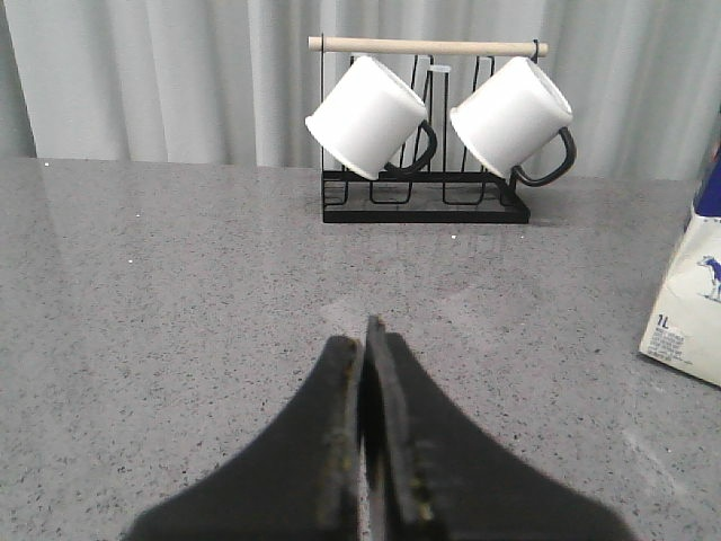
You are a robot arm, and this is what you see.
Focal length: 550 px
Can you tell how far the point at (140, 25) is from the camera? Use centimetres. 66.7 cm or so.
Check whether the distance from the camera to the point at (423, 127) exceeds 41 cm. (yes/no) yes
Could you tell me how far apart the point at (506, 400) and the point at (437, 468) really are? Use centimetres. I get 30.6 cm.
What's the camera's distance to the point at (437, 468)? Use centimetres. Close to 6.8 cm.
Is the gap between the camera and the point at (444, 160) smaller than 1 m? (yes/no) yes
